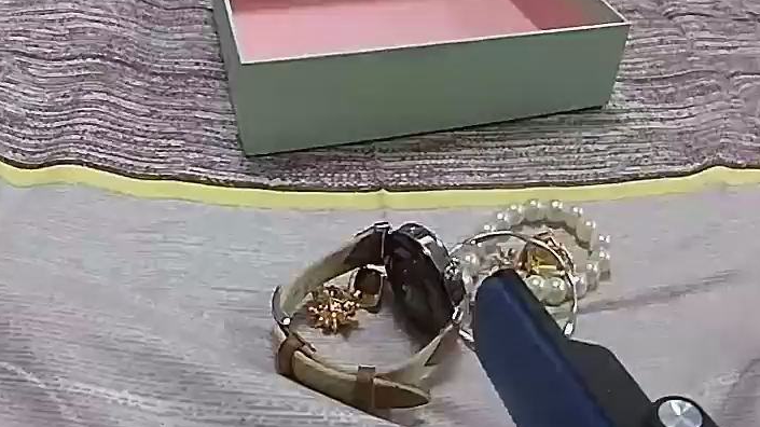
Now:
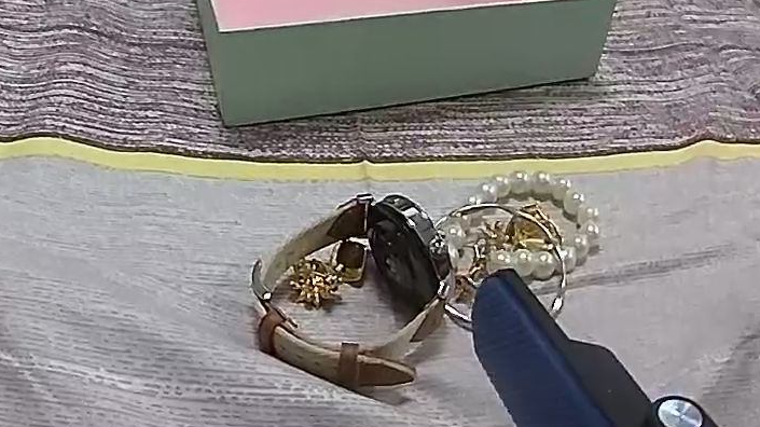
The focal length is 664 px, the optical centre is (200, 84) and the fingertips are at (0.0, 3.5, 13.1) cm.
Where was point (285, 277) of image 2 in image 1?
[304, 303]
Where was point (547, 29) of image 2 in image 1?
[561, 58]
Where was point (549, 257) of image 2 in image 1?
[561, 283]
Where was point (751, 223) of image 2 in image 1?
out of view
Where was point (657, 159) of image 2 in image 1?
[668, 185]
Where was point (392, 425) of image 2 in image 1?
out of view
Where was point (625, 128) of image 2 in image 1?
[637, 156]
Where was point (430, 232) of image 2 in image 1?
[445, 259]
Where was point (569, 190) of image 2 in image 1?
[582, 217]
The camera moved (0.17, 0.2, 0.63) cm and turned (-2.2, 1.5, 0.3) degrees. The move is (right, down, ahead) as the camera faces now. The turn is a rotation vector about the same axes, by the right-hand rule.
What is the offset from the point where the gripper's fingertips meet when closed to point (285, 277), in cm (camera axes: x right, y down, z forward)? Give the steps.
In image 1: (304, 303)
Lens distortion: small
Without the rotation = (304, 303) rotated by (2.2, -1.5, -0.3) degrees = (286, 274)
Shift in y = 274 − 277 = -3 px, too small to triangulate
Depth by eye ≈ 21.5 cm
Right of the camera ≈ 2.9 cm
Down from the camera ≈ 6.4 cm
From the fingertips = (right, down, depth) − fingertips = (2.9, 6.4, 21.5) − (0.0, 3.5, 13.1) = (2.9, 2.9, 8.4) cm
Would closing now pinch that exact spot? no
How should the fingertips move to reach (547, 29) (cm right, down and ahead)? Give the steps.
In image 1: (561, 58)
Lens distortion: too large to triangulate
Depth by eye ≈ 27.7 cm
Right of the camera ≈ 16.1 cm
Down from the camera ≈ -2.6 cm
From the fingertips = (right, down, depth) − fingertips = (16.1, -2.6, 27.7) − (0.0, 3.5, 13.1) = (16.1, -6.1, 14.6) cm
Would closing now pinch that exact spot? no
